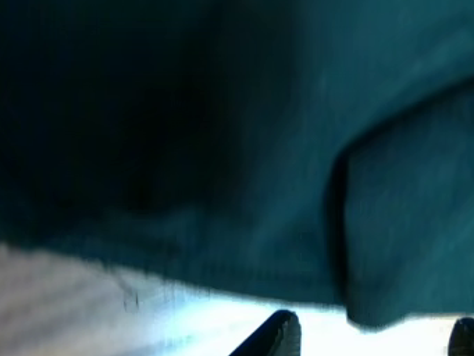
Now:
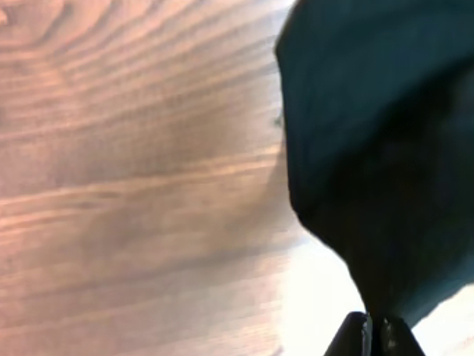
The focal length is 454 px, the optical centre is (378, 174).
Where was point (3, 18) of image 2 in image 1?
out of view
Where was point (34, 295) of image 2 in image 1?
out of view
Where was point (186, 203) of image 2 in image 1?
out of view
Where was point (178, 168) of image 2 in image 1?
out of view
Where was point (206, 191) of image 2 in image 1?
out of view
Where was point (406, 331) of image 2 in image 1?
on the gripper
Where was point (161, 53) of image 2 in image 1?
out of view
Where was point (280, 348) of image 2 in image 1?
out of view
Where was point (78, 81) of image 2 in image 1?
out of view
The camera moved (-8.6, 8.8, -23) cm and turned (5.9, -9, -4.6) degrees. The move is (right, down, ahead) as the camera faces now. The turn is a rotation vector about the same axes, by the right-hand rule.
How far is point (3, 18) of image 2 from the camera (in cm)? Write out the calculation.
Same point in image 1: out of view, so can't triangulate
Estimated depth ~ 28.9 cm
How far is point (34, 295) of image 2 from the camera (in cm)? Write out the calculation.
Same point in image 1: out of view, so can't triangulate
Estimated depth ~ 32.4 cm
